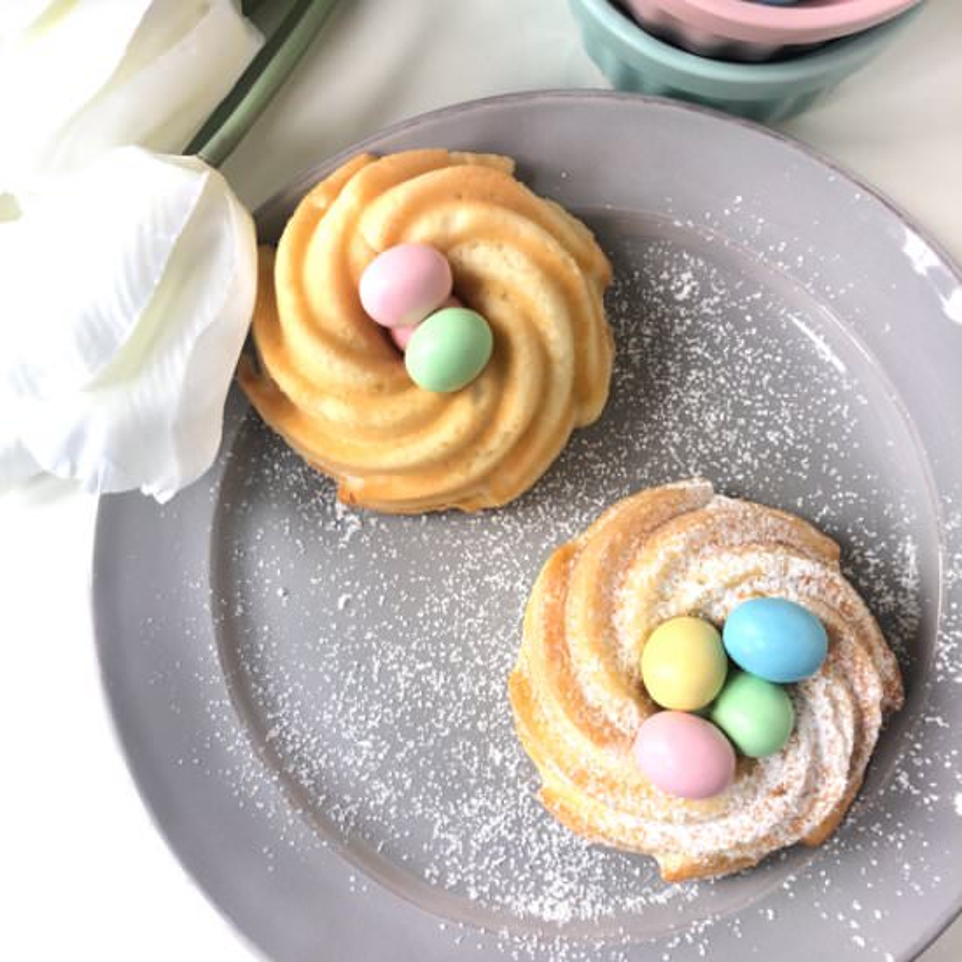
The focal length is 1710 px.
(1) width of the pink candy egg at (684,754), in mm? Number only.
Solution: 19
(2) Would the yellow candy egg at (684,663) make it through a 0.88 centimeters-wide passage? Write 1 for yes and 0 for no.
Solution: 0
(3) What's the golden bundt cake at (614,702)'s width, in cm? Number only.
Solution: 9.1
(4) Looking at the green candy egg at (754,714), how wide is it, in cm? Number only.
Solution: 2.1
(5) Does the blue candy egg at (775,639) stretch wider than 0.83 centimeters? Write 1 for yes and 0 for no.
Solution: 1
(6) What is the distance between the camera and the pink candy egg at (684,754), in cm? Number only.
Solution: 40.5
